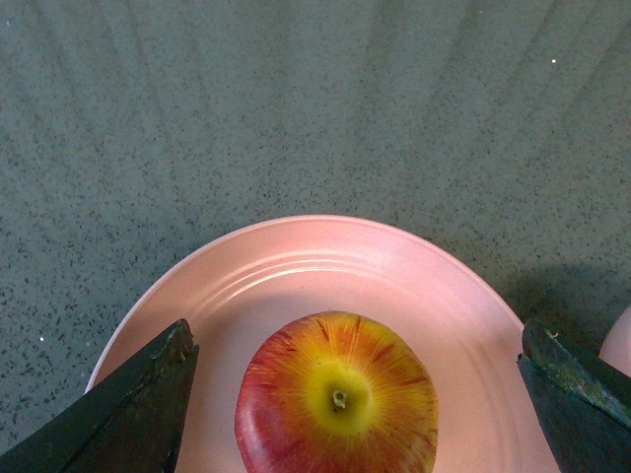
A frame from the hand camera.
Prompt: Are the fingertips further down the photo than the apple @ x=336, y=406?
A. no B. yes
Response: A

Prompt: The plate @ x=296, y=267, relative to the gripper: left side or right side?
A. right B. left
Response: B

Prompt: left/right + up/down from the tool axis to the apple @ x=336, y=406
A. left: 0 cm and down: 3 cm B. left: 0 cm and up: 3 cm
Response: A

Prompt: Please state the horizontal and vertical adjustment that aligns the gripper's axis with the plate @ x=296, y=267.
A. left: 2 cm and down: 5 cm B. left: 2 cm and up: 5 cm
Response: A

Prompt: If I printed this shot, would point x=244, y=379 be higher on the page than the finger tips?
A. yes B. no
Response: B

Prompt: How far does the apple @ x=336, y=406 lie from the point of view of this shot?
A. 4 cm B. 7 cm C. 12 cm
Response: C

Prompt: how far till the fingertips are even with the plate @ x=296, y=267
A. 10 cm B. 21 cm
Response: A

